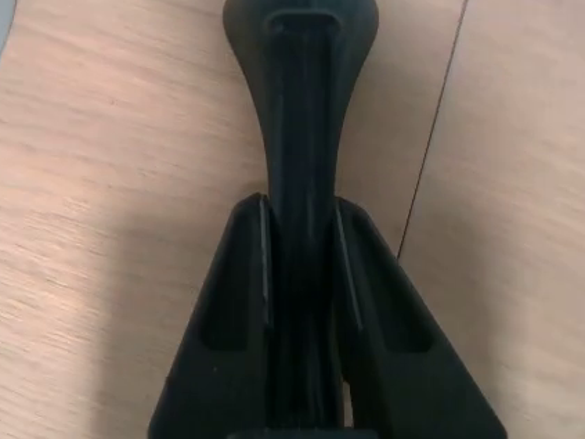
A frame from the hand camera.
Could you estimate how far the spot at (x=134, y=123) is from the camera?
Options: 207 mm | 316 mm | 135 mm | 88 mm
135 mm
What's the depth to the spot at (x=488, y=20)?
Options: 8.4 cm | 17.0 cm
17.0 cm
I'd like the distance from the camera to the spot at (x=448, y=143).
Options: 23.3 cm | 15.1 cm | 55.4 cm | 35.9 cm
15.1 cm
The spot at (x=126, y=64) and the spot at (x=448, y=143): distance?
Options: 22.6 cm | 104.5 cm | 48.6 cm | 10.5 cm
10.5 cm
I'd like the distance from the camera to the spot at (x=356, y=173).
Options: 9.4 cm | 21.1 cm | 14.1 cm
14.1 cm
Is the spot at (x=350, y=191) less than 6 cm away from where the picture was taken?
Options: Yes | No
No
